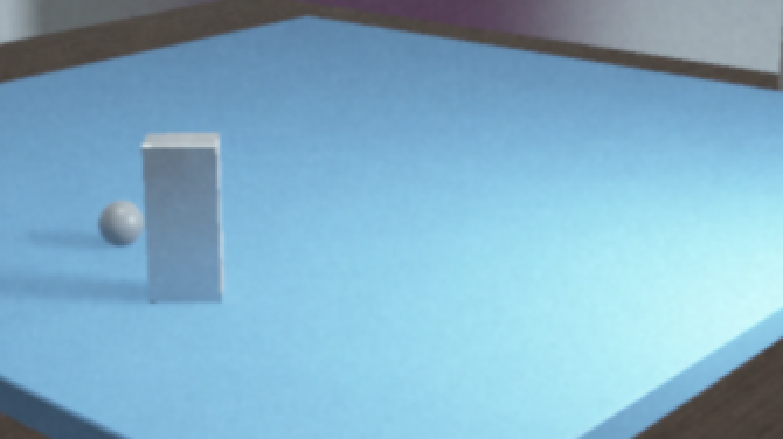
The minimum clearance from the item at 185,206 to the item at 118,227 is 88 millimetres.
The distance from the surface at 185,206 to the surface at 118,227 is 147 millimetres.
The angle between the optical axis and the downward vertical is 71°.
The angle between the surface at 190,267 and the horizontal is 90°.
